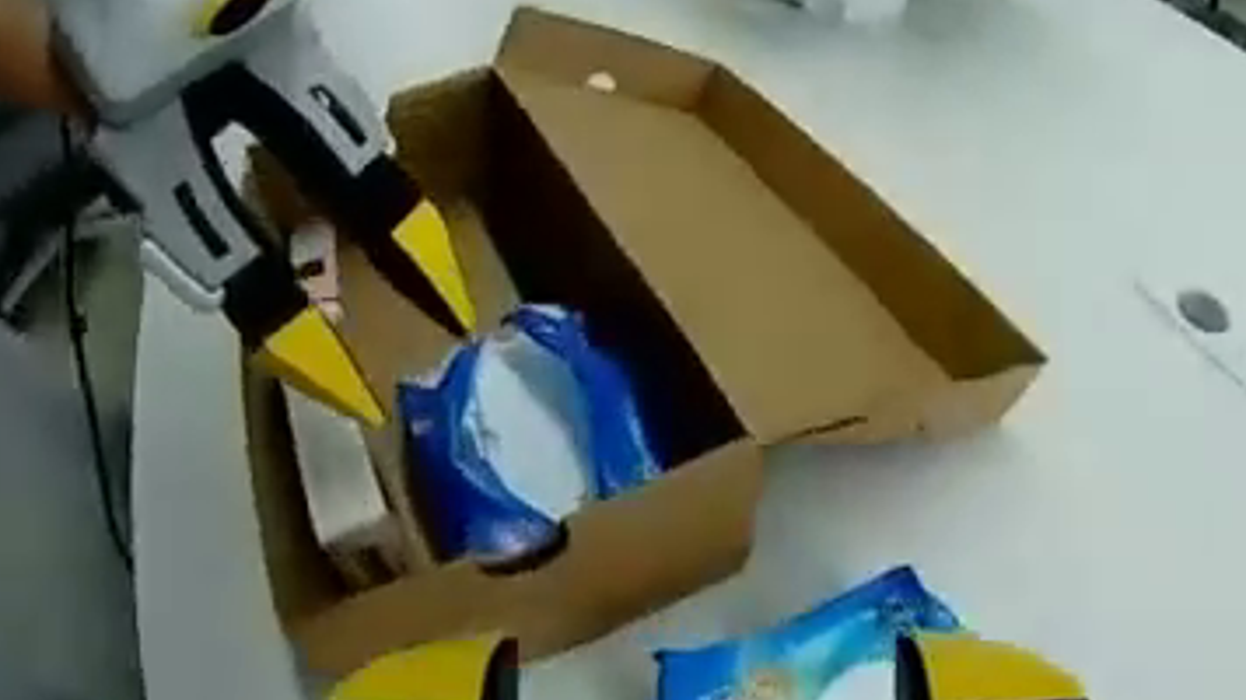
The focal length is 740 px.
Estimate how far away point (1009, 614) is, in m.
0.263
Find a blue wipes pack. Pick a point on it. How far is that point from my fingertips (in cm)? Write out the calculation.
Where the fingertips would meet: at (764, 620), depth: about 12.8 cm
Blue wipes pack: at (526, 428), depth: about 26.3 cm
Forward = object depth - fingertip depth = 26.3 - 12.8 = 13.5 cm
Right of the fingertips: about -7.6 cm
Down from the fingertips: about -1.5 cm
Straight-line distance = sqrt(forward^2 + right^2 + down^2) = sqrt(13.5^2 + (-7.6)^2 + (-1.5)^2) = 15.6 cm
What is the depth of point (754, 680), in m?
0.213
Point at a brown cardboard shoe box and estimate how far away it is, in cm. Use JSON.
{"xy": [610, 176], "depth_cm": 33.9}
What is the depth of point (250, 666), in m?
0.238
